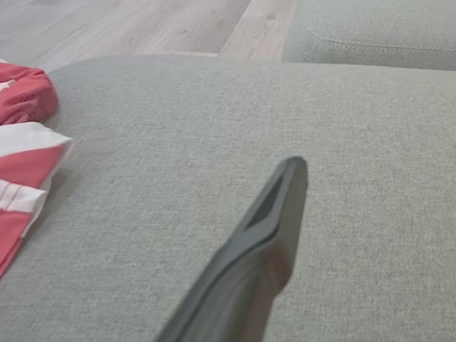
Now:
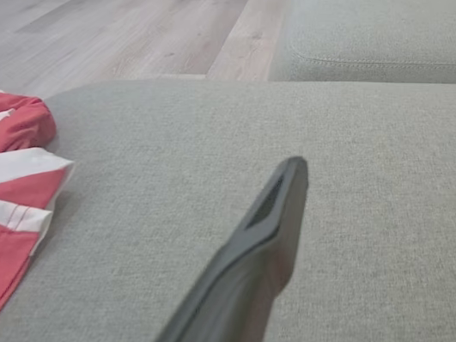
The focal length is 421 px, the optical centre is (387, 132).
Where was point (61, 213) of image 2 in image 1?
[57, 193]
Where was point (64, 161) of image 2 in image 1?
[62, 138]
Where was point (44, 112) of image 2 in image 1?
[45, 84]
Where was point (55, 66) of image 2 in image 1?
[68, 39]
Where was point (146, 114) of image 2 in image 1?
[152, 91]
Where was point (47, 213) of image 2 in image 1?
[41, 193]
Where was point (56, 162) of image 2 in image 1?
[53, 139]
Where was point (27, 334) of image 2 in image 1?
[12, 324]
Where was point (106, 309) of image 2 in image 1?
[98, 300]
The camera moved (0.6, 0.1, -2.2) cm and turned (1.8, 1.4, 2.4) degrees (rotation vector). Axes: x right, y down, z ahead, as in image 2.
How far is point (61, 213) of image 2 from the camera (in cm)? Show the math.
Same point in image 1: (57, 193)
Lens distortion: too large to triangulate
Depth ~ 26.6 cm
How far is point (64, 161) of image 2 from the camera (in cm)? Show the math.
Same point in image 1: (62, 138)
Lens distortion: too large to triangulate
Depth ~ 27.1 cm
